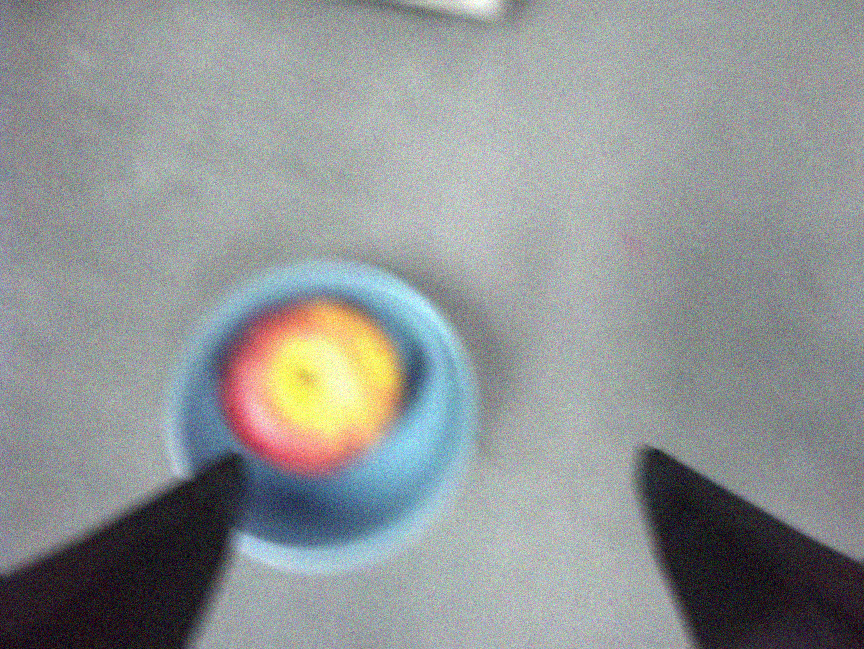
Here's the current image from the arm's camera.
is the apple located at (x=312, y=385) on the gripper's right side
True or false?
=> false
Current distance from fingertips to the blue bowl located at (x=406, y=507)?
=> 0.132 meters
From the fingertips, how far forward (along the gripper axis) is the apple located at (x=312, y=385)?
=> 0.107 meters
